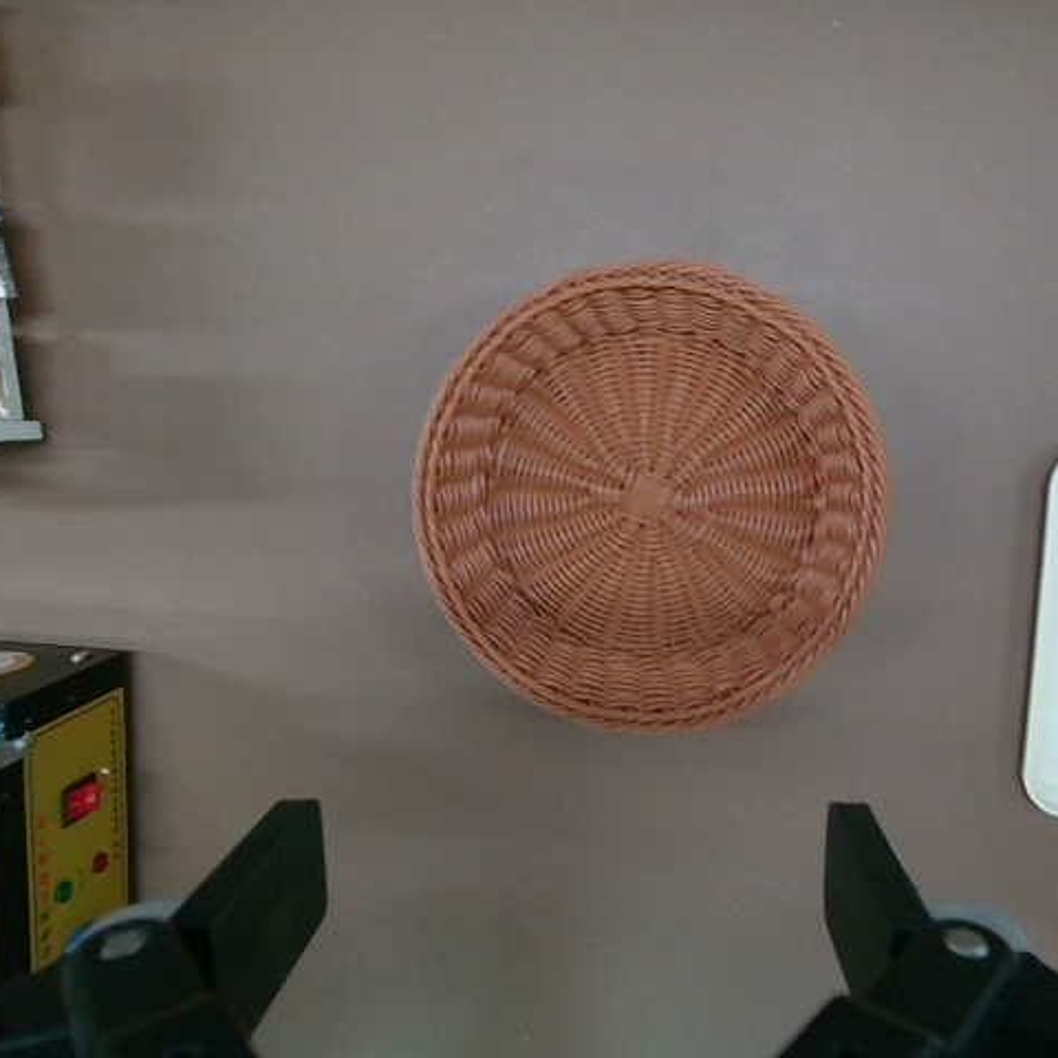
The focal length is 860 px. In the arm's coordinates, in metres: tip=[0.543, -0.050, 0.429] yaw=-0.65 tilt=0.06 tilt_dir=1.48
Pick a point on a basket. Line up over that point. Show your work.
Basket: pixel (651, 486)
Where the gripper would land: (644, 548)
Error right in the picture ≈ 0.005 m
Error up in the picture ≈ 0.043 m
Picture right, in the arm's axes = (cos(yaw), sin(yaw)) = (cos(-0.65), sin(-0.65)) = (0.796, -0.605)
Picture up, in the arm's axes = (-sin(yaw), cos(yaw)) = (0.605, 0.796)
Move = error right × picture right + error up × picture up = 0.005 × (0.796, -0.605) + 0.043 × (0.605, 0.796) = (0.030, 0.031) m
Target = tip + move = (0.543, -0.050) + (0.030, 0.031) = (0.573, -0.019) m
Distance to move = √(0.030² + 0.031²) = 0.043 m
Lined up before the move (within 0.02 m)? 0.043 ≥ 0.02, so no
